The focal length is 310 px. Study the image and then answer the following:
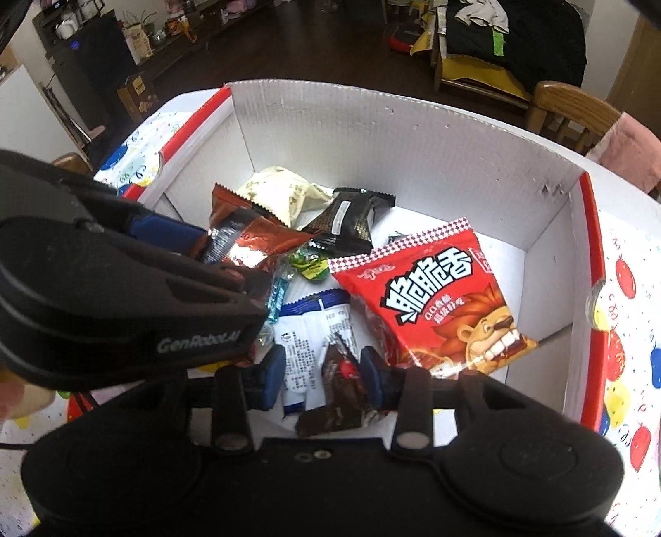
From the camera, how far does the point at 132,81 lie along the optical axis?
145.2 centimetres

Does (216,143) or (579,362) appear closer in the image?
(579,362)

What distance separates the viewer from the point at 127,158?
0.34m

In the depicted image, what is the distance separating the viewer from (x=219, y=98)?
199mm

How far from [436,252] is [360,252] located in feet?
0.17

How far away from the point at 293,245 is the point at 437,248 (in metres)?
0.09

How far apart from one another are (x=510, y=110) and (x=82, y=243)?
2050mm

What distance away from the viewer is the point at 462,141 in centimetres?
17.8

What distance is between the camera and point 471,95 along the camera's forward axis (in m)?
1.47

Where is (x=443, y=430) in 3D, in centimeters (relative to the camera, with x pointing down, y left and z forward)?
(9.9, -8.0, 17.7)

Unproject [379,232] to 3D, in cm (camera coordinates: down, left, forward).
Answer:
(-4.0, -4.6, 25.1)

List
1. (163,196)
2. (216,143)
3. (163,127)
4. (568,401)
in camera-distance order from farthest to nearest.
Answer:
(163,127) > (216,143) > (163,196) > (568,401)

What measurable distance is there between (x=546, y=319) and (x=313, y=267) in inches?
6.61

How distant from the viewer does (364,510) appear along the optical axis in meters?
0.04

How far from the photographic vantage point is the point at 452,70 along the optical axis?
1303 millimetres

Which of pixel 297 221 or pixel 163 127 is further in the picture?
pixel 163 127

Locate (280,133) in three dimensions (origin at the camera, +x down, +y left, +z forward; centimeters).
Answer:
(-12.4, 3.7, 23.7)

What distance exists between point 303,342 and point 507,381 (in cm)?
15.0

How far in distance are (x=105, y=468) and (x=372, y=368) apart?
9.2 centimetres

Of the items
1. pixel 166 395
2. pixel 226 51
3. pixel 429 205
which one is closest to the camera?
pixel 166 395

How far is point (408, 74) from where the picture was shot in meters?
1.62

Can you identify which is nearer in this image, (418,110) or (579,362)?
(579,362)

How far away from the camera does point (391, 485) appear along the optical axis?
0.149ft
